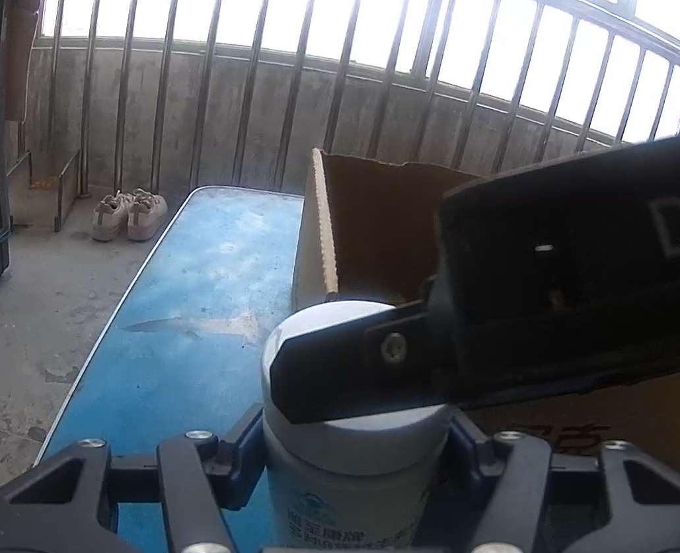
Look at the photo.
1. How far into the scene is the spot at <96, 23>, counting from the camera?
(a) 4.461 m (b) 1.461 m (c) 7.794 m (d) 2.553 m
b
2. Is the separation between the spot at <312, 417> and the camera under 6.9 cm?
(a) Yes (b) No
b
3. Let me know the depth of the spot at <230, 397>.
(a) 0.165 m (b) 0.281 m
b
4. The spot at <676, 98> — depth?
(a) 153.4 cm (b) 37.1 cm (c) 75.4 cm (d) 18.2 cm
a
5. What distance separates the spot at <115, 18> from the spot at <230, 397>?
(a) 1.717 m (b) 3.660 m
a
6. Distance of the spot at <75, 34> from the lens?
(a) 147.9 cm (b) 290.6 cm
a
